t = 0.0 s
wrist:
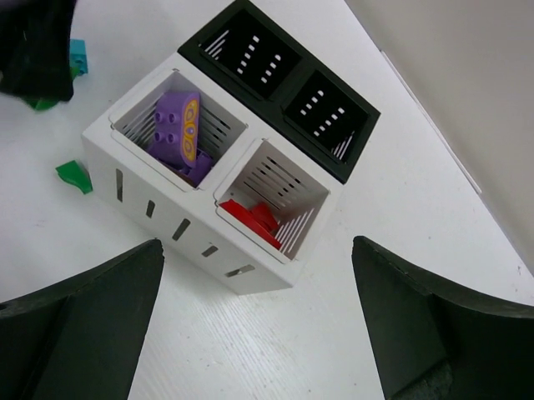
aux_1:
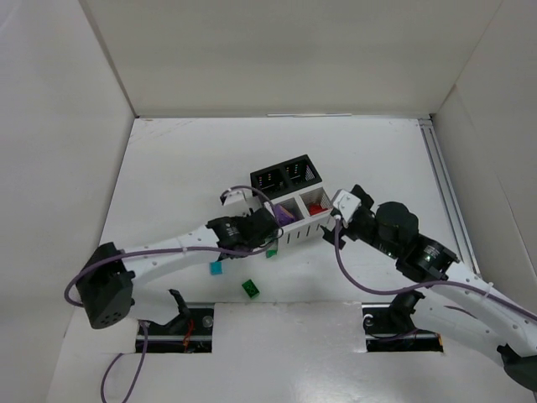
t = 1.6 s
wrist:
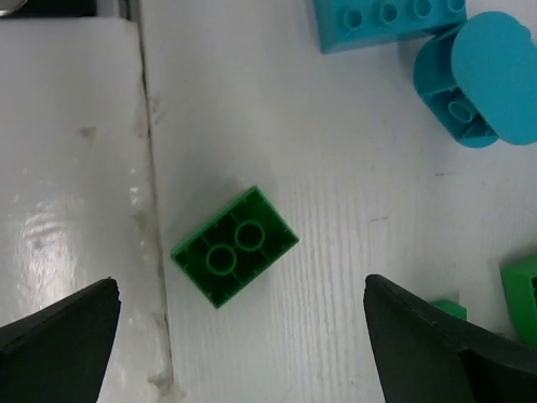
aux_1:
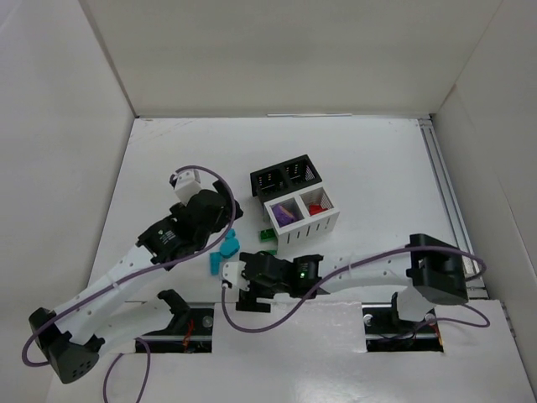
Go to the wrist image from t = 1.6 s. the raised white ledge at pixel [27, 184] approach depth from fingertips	53 millimeters
